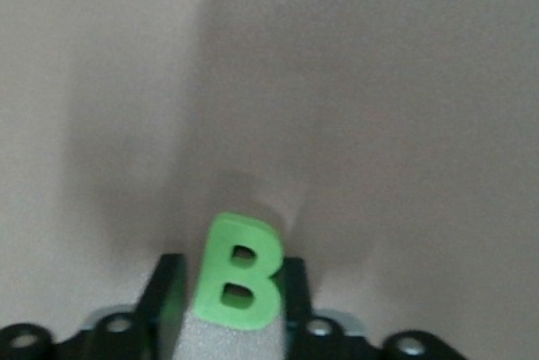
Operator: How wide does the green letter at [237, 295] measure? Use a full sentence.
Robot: The physical width of the green letter at [237, 295] comes out to 2.0 centimetres.
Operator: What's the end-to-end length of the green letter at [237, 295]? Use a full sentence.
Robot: The physical length of the green letter at [237, 295] comes to roughly 3.1 centimetres.
